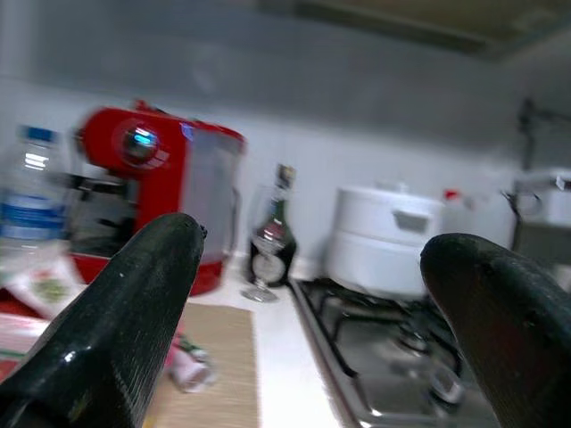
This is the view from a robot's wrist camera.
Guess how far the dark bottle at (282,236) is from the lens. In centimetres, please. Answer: 64.4 centimetres.
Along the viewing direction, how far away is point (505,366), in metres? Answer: 0.069 metres.
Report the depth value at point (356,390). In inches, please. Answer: 13.3 inches.
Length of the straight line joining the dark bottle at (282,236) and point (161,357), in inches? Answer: 22.4 inches.
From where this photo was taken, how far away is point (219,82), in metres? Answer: 0.791 metres.
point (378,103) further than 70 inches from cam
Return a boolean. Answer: False
